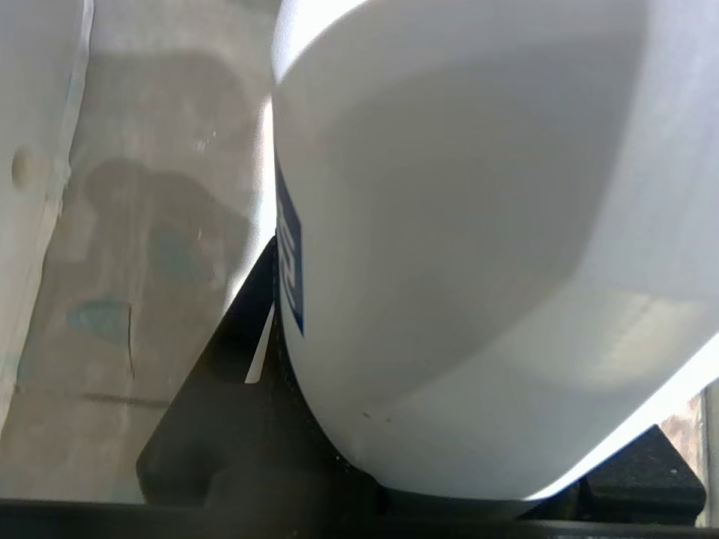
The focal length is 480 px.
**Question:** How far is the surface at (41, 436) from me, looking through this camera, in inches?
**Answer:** approx. 9.0 inches

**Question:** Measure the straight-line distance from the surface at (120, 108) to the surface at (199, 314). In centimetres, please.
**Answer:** approx. 13.8 centimetres

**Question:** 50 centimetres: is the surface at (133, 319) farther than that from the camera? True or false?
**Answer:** false

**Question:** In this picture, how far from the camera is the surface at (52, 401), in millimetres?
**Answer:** approx. 234 millimetres

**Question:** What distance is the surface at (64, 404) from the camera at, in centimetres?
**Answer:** approx. 23.4 centimetres

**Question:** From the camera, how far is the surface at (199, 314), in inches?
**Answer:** approx. 10.2 inches

